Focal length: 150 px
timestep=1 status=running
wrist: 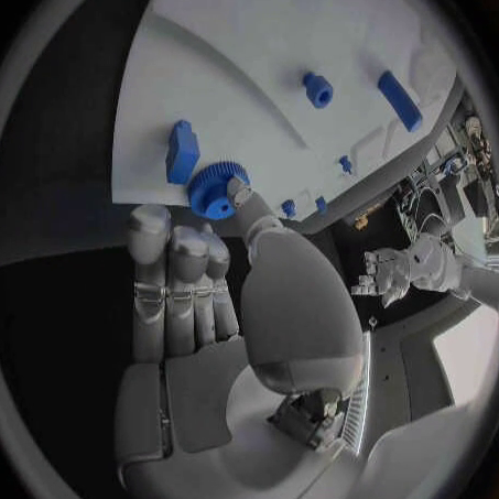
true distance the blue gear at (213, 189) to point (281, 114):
7.3 cm.
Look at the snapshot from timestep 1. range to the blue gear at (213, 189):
12.0 cm.
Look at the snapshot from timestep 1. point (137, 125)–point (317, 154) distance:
16.7 cm.
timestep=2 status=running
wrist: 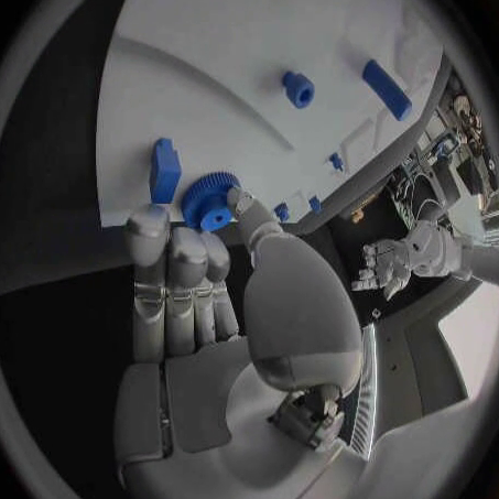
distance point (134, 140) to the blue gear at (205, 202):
6.7 cm.
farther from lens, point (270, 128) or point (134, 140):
Point (270, 128).
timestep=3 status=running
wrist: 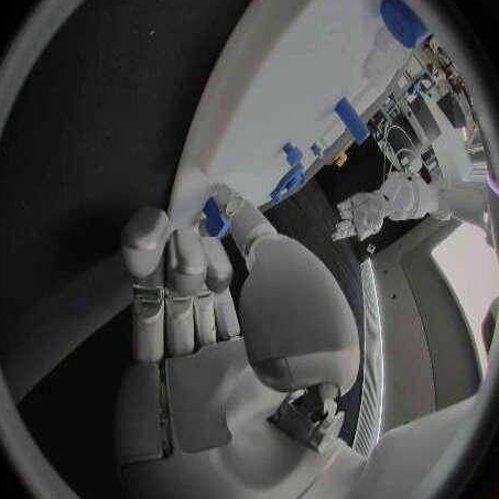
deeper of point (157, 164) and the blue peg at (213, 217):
The blue peg at (213, 217).
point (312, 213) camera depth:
162.6 cm.
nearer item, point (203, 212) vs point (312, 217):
Point (203, 212).
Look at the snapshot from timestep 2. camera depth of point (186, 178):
10.4 cm.
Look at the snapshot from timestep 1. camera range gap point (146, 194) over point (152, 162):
2.1 cm.
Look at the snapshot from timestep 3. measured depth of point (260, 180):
18.3 cm.
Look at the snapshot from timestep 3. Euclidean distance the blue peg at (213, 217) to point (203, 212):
1.7 cm.
